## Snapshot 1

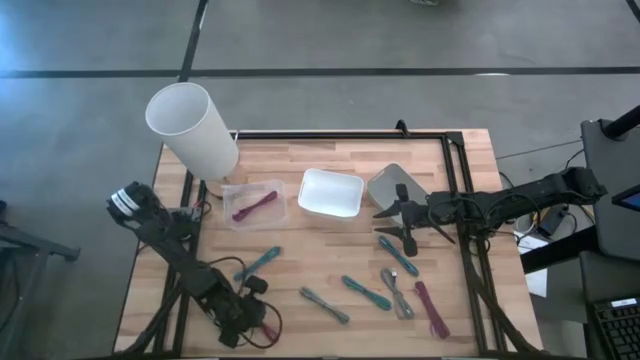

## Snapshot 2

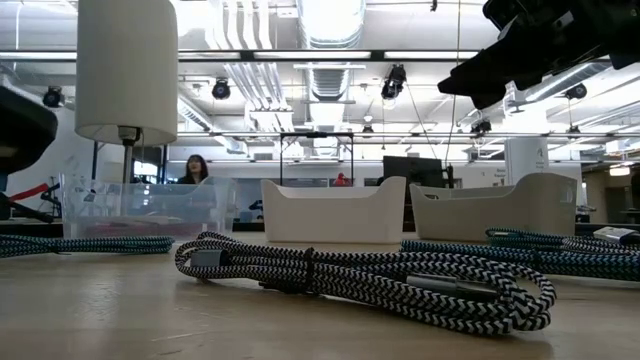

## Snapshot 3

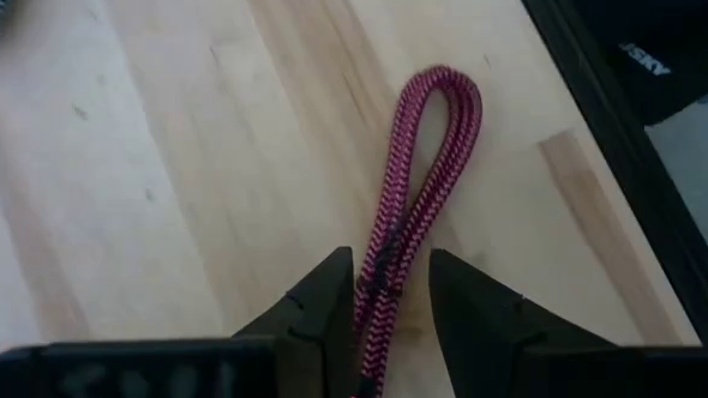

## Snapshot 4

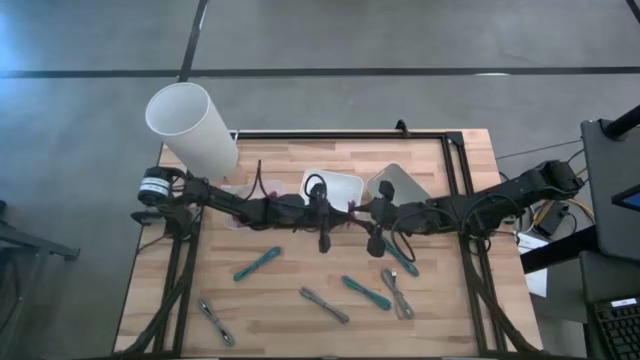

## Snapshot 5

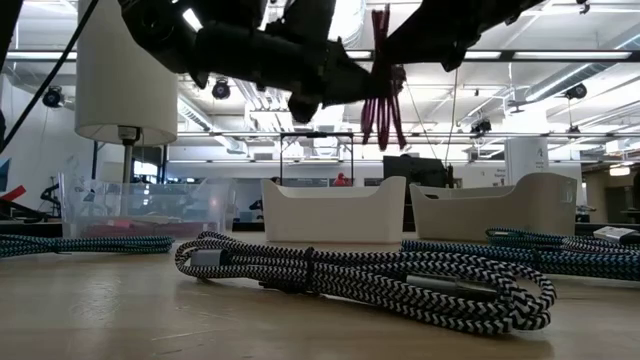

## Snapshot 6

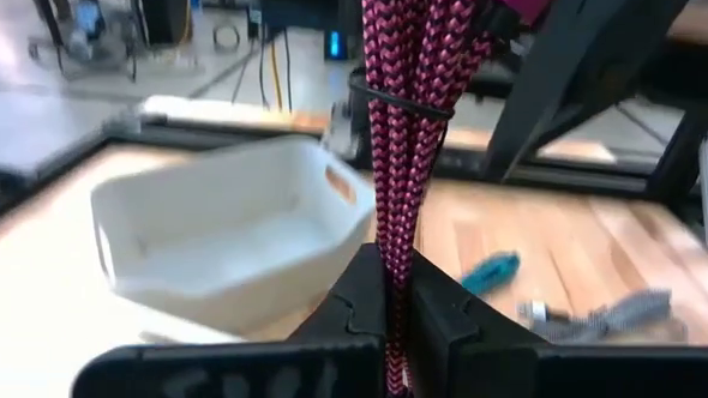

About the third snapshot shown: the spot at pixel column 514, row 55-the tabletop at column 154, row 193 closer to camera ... The tabletop at column 154, row 193.
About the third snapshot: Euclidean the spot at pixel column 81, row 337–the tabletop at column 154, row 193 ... 4.8 cm.
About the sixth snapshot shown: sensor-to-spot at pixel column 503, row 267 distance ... 34.8 cm.
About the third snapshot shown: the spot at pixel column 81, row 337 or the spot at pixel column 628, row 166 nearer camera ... The spot at pixel column 81, row 337.
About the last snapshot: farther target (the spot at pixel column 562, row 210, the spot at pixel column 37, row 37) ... The spot at pixel column 37, row 37.
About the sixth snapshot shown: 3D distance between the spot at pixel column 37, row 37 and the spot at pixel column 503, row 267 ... 503.1 cm.
